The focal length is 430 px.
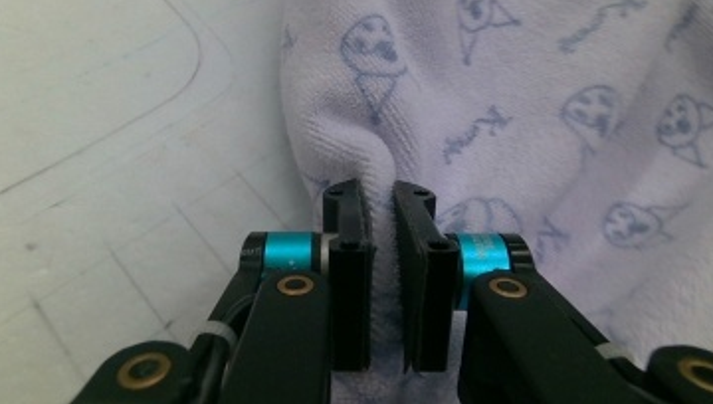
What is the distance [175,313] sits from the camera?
0.336ft

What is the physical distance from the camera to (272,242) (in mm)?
81

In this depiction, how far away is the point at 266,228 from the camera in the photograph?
118 mm

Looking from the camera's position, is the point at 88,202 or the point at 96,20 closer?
the point at 88,202

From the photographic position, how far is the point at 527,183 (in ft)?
0.394

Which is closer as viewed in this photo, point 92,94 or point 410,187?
point 410,187

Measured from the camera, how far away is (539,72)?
13.8 centimetres

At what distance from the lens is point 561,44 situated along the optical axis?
143mm

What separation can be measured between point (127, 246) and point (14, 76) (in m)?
0.069

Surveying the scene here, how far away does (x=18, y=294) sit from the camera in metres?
0.097

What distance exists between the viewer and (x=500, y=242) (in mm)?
83

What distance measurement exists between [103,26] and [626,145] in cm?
18.1

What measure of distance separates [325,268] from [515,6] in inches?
4.47

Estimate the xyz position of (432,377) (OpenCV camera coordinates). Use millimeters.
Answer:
(15, 35, 88)

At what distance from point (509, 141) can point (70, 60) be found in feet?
0.455

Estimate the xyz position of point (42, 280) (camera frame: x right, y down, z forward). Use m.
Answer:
(-0.076, 0.019, 0.099)

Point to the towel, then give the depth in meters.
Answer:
(545, 88), 0.137 meters
